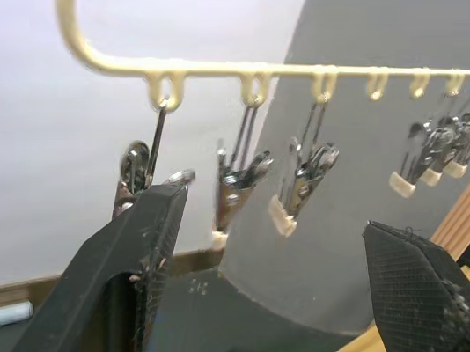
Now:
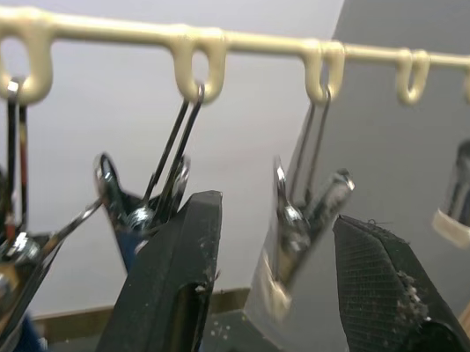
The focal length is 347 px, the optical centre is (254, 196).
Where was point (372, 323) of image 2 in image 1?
on the gripper
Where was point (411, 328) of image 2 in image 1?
on the gripper
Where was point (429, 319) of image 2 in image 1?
on the gripper
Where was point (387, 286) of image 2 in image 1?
on the gripper
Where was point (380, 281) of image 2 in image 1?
on the gripper
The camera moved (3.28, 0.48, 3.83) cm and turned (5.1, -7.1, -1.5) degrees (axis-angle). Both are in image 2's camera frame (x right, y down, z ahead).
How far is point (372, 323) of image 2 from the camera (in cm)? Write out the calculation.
Match in image 1: it moves with the camera, so can't triangulate
Estimated depth: about 7.3 cm
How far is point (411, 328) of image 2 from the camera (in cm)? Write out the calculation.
Match in image 1: it moves with the camera, so can't triangulate
Estimated depth: about 6.3 cm
